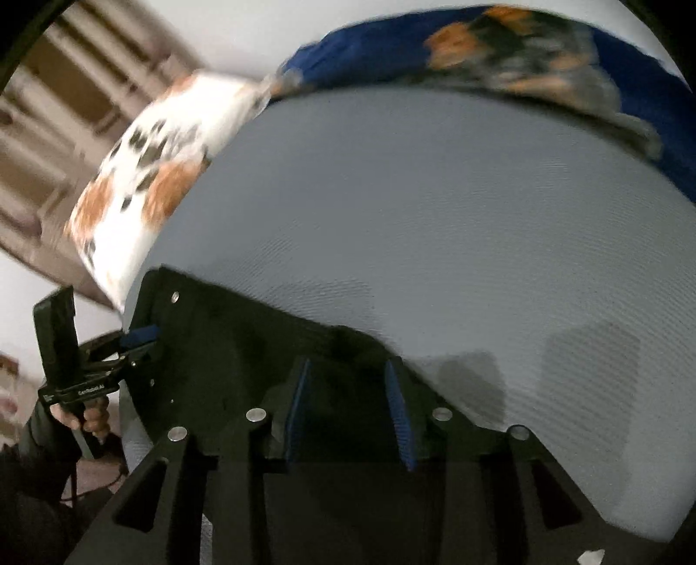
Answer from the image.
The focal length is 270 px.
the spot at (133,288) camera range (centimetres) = 46.2
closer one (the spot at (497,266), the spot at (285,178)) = spot at (497,266)
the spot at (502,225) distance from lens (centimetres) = 18.3
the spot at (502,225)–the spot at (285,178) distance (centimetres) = 28.0
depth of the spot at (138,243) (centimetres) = 45.0
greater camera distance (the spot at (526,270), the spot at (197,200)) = spot at (197,200)
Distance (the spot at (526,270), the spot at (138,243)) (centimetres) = 65.6
